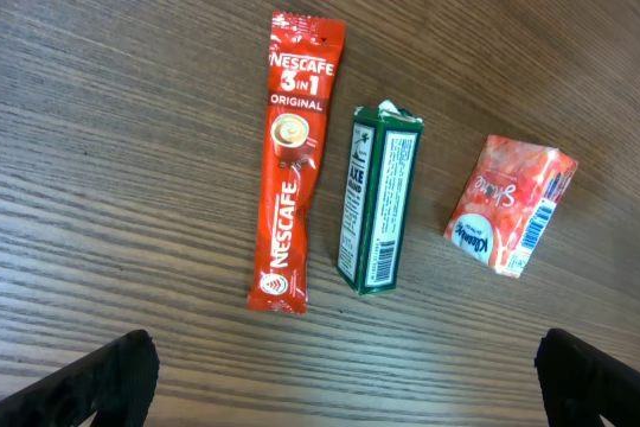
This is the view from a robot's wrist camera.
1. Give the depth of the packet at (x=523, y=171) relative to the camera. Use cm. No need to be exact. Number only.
21
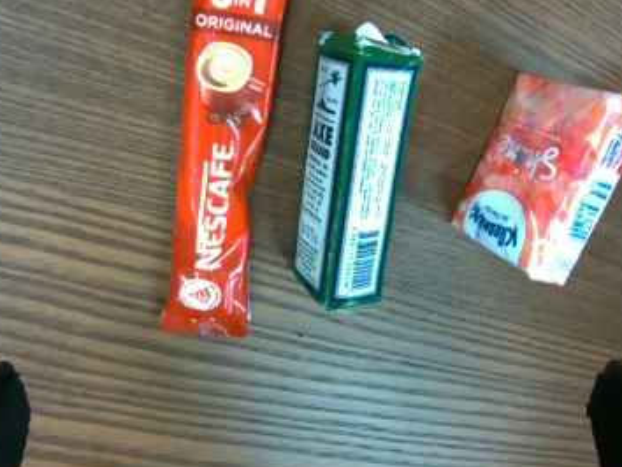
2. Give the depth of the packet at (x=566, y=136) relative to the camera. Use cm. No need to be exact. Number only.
21
